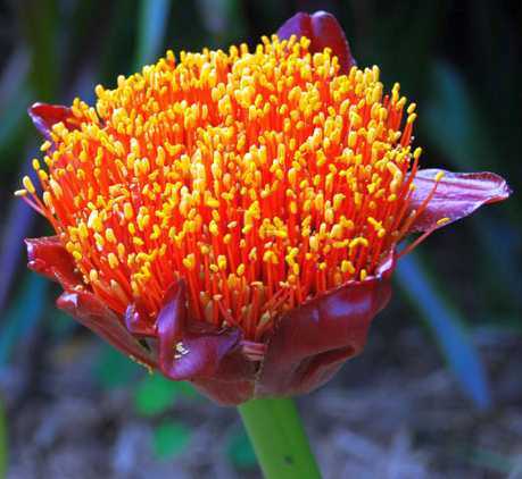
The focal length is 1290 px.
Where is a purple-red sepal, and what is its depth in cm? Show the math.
Location: (322, 335)
Opposite edges: (257, 395), (394, 266)
Size in pixels = √((394 − 257)² + (395 − 266)²) = 188 px
Actual size ≈ 4.4 cm
Depth = focal length × actual size ÷ size in pixels = 1290 × 4.4 ÷ 188 = 30.2 cm
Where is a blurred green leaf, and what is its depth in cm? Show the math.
Location: (445, 329)
Opposite edges: (403, 258), (489, 406)
Size in pixels = √((489 − 403)² + (406 − 258)²) = 171 px
Actual size ≈ 7.7 cm
Depth = focal length × actual size ÷ size in pixels = 1290 × 7.7 ÷ 171 = 58.1 cm
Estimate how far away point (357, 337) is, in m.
0.305
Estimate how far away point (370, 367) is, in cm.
70.8
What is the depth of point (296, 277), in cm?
30.5
